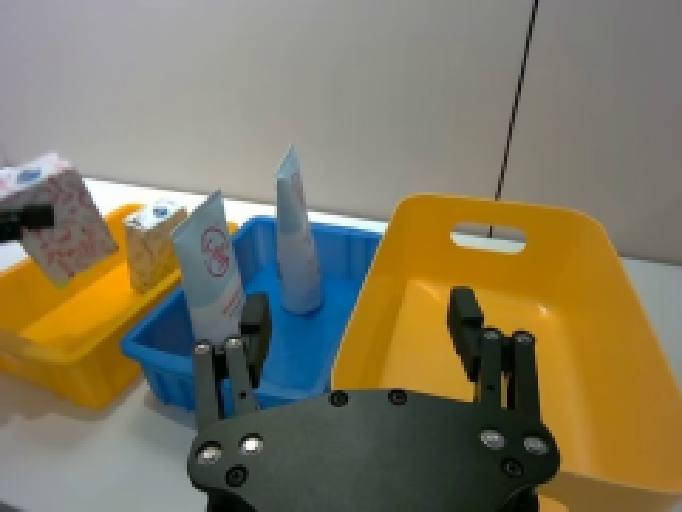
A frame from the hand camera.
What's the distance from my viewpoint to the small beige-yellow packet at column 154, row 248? Approximately 42.4 cm.
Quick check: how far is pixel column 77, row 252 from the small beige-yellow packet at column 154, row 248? Approximately 7.4 cm.
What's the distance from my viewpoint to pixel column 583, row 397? Approximately 31.7 cm.
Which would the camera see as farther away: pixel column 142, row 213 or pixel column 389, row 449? Pixel column 142, row 213.
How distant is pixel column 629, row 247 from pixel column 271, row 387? Approximately 45.9 cm.
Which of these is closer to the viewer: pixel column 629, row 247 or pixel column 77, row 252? Pixel column 77, row 252.
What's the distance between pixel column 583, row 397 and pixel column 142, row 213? Approximately 43.1 cm.
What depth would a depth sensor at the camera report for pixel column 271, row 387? Approximately 29.2 cm.
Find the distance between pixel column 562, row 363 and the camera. Approximately 35.7 cm.
